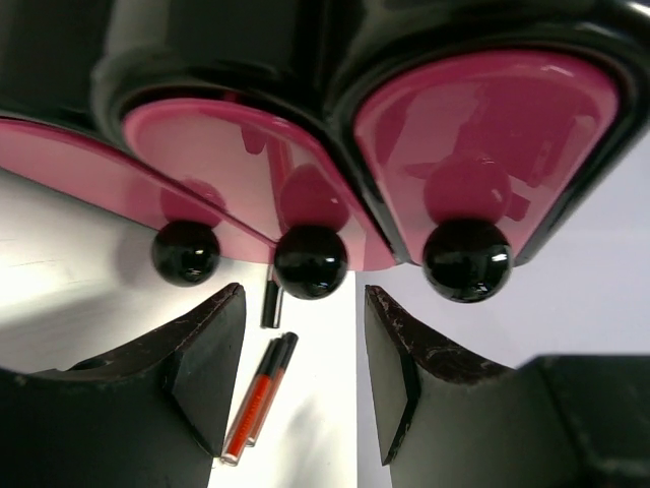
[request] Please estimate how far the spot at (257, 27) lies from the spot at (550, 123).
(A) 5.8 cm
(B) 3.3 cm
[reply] (A) 5.8 cm
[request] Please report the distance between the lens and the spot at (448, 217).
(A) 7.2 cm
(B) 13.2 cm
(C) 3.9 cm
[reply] (B) 13.2 cm
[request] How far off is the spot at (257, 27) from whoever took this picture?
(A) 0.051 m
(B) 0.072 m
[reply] (B) 0.072 m
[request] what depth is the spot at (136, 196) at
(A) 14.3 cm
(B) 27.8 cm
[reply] (A) 14.3 cm
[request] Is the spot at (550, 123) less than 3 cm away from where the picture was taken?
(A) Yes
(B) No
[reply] (B) No
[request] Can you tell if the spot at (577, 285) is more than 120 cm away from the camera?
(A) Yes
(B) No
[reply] (B) No
